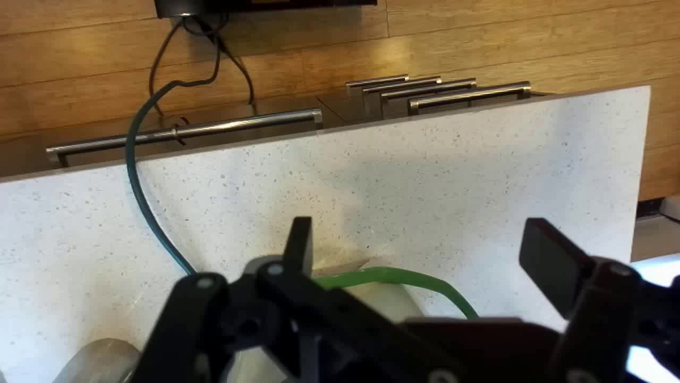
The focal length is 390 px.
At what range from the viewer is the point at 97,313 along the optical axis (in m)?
0.456

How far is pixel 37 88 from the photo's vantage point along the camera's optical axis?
1198 mm

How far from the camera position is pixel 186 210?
0.439 m

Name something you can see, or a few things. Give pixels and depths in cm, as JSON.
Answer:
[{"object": "handle", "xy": [393, 274], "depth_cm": 40.6}]

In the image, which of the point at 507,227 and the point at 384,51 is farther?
the point at 384,51

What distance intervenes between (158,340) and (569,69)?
1.711 m

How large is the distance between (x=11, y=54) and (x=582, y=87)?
1.926m

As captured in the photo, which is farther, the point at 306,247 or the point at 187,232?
the point at 187,232

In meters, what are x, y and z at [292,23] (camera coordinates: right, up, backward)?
(-0.162, 0.545, -1.256)

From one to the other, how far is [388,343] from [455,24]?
1.454m

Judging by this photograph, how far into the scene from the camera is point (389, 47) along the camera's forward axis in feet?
4.372

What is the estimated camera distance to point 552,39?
1.418 m

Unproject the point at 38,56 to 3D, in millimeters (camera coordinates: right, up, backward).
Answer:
(-912, 410, -1171)

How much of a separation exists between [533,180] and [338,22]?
97.8 cm

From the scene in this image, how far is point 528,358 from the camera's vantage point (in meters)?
0.085

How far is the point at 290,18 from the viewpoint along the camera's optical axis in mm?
1250

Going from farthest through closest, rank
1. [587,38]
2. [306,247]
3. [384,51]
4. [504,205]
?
[587,38], [384,51], [504,205], [306,247]

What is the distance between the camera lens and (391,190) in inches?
18.55
